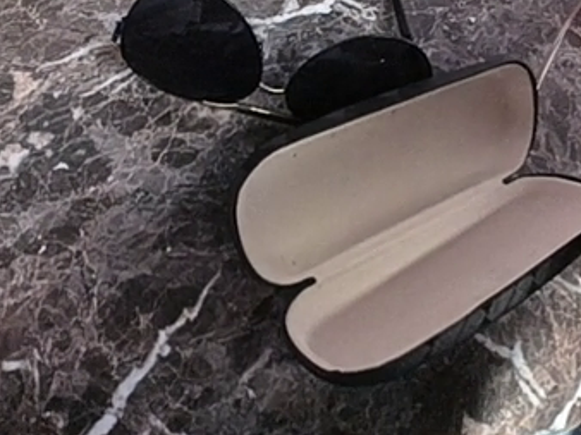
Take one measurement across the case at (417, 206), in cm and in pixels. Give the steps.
Actual size ≈ 9.2 cm
Edges: (362, 104), (482, 326)
Apparent size = √((482 − 362)² + (326 − 104)²) = 252 px
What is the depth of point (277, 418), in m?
0.210
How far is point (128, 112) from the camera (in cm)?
23.6
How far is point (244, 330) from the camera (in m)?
0.219
